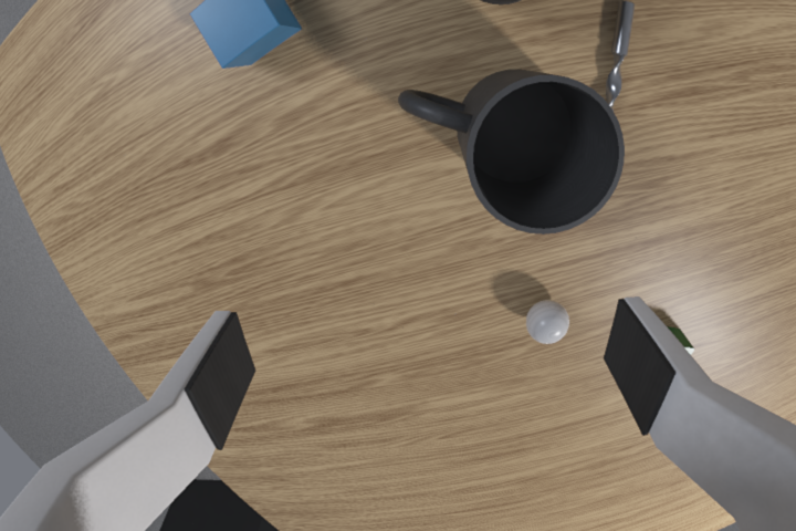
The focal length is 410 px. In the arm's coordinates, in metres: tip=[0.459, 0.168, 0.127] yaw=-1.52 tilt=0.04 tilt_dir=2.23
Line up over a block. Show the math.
Block: at (243, 28)
Spot straight below the gripper: (431, 142)
Error right in the image ≈ -0.099 m
Error up in the image ≈ 0.082 m
Image right, in the arm's axes = (cos(yaw), sin(yaw)) = (cos(-1.52), sin(-1.52)) = (0.051, -0.999)
Image up, in the arm's axes = (-sin(yaw), cos(yaw)) = (0.999, 0.051)
Move = error right * image right + error up * image up = -0.099 * (0.051, -0.999) + 0.082 * (0.999, 0.051) = (0.077, 0.103) m
New position = tip + move = (0.459, 0.168) + (0.077, 0.103) = (0.536, 0.271) m
Length of the move = sqrt(0.077^2 + 0.103^2) = 0.129 m
Lined up before moving (within 0.02 m)? 0.129 >= 0.02, so no
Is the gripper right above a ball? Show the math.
Ball: at (547, 321)
Spot straight below the gripper: (431, 142)
Error right in the image ≈ 0.081 m
Error up in the image ≈ -0.122 m
Image right, in the arm's axes = (cos(yaw), sin(yaw)) = (cos(-1.52), sin(-1.52)) = (0.051, -0.999)
Image up, in the arm's axes = (-sin(yaw), cos(yaw)) = (0.999, 0.051)
Move = error right * image right + error up * image up = 0.081 * (0.051, -0.999) + (-0.122) * (0.999, 0.051) = (-0.118, -0.087) m
New position = tip + move = (0.459, 0.168) + (-0.118, -0.087) = (0.341, 0.081) m
Length of the move = sqrt((-0.118)^2 + (-0.087)^2) = 0.147 m
Lined up (within 0.02 m)? 0.147 >= 0.02, so no
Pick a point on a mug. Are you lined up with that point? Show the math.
Mug: at (532, 146)
Spot straight below the gripper: (431, 142)
Error right in the image ≈ 0.065 m
Error up in the image ≈ -0.002 m
Image right, in the arm's axes = (cos(yaw), sin(yaw)) = (cos(-1.52), sin(-1.52)) = (0.051, -0.999)
Image up, in the arm's axes = (-sin(yaw), cos(yaw)) = (0.999, 0.051)
Move = error right * image right + error up * image up = 0.065 * (0.051, -0.999) + (-0.002) * (0.999, 0.051) = (0.001, -0.065) m
New position = tip + move = (0.459, 0.168) + (0.001, -0.065) = (0.460, 0.103) m
Length of the move = sqrt(0.001^2 + (-0.065)^2) = 0.065 m
Lined up (within 0.02 m)? 0.065 >= 0.02, so no
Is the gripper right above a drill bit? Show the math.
Drill bit: at (619, 49)
Spot straight below the gripper: (431, 142)
Error right in the image ≈ 0.120 m
Error up in the image ≈ 0.066 m
Image right, in the arm's axes = (cos(yaw), sin(yaw)) = (cos(-1.52), sin(-1.52)) = (0.051, -0.999)
Image up, in the arm's axes = (-sin(yaw), cos(yaw)) = (0.999, 0.051)
Move = error right * image right + error up * image up = 0.120 * (0.051, -0.999) + 0.066 * (0.999, 0.051) = (0.072, -0.117) m
New position = tip + move = (0.459, 0.168) + (0.072, -0.117) = (0.531, 0.051) m
Length of the move = sqrt(0.072^2 + (-0.117)^2) = 0.137 m
Lined up (within 0.02 m)? 0.137 >= 0.02, so no
